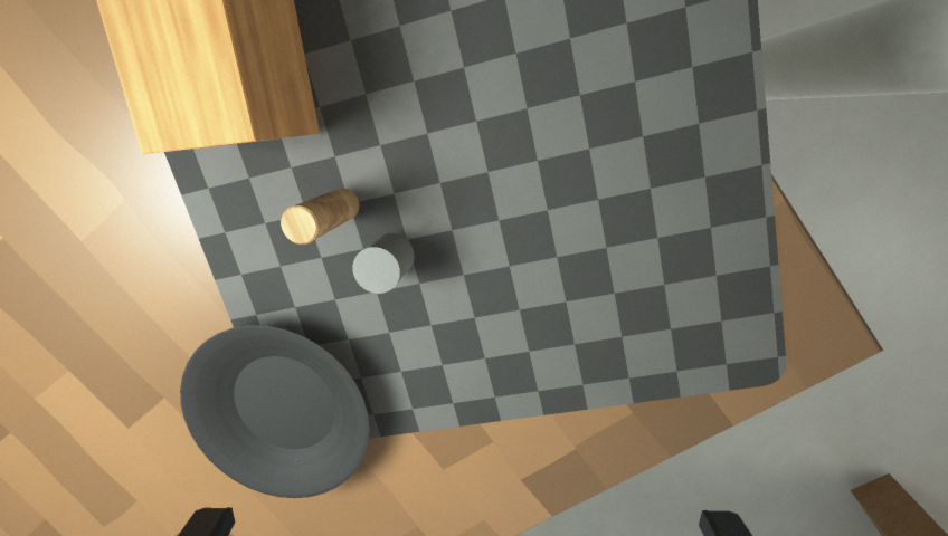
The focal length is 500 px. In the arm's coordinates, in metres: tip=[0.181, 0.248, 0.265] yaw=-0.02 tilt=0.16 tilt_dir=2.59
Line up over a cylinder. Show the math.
Cylinder: at (382, 262)
Spot straight below the gripper: (515, 257)
Offset right in the picture ≈ -0.075 m
Offset up in the picture ≈ 0.002 m
Picture right, in the arm's axes = (cos(yaw), sin(yaw)) = (cos(-0.02), sin(-0.02)) = (1.000, -0.020)
Picture up, in the arm's axes = (-sin(yaw), cos(yaw)) = (0.020, 1.000)
Move = offset right * picture right + offset up * picture up = -0.075 * (1.000, -0.020) + 0.002 * (0.020, 1.000) = (-0.075, 0.004) m
Target = tip + move = (0.181, 0.248) + (-0.075, 0.004) = (0.106, 0.252) m
Distance to move = sqrt((-0.075)^2 + 0.004^2) = 0.075 m
Lined up before the move (within 0.02 m)? 0.075 >= 0.02, so no
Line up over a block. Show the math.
Block: at (210, 70)
Spot straight below the gripper: (515, 257)
Offset right in the picture ≈ -0.142 m
Offset up in the picture ≈ 0.105 m
Picture right, in the arm's axes = (cos(yaw), sin(yaw)) = (cos(-0.02), sin(-0.02)) = (1.000, -0.020)
Picture up, in the arm's axes = (-sin(yaw), cos(yaw)) = (0.020, 1.000)
Move = offset right * picture right + offset up * picture up = -0.142 * (1.000, -0.020) + 0.105 * (0.020, 1.000) = (-0.140, 0.108) m
Target = tip + move = (0.181, 0.248) + (-0.140, 0.108) = (0.041, 0.356) m
Distance to move = sqrt((-0.140)^2 + 0.108^2) = 0.177 m
Lined up before the move (within 0.02 m)? 0.177 >= 0.02, so no
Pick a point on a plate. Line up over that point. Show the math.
Plate: at (274, 411)
Spot straight below the gripper: (515, 257)
Offset right in the picture ≈ -0.173 m
Offset up in the picture ≈ -0.128 m
Picture right, in the arm's axes = (cos(yaw), sin(yaw)) = (cos(-0.02), sin(-0.02)) = (1.000, -0.020)
Picture up, in the arm's axes = (-sin(yaw), cos(yaw)) = (0.020, 1.000)
Move = offset right * picture right + offset up * picture up = -0.173 * (1.000, -0.020) + (-0.128) * (0.020, 1.000) = (-0.176, -0.125) m
Target = tip + move = (0.181, 0.248) + (-0.176, -0.125) = (0.005, 0.123) m
Distance to move = sqrt((-0.176)^2 + (-0.125)^2) = 0.216 m
Lined up before the move (within 0.02 m)? 0.216 >= 0.02, so no
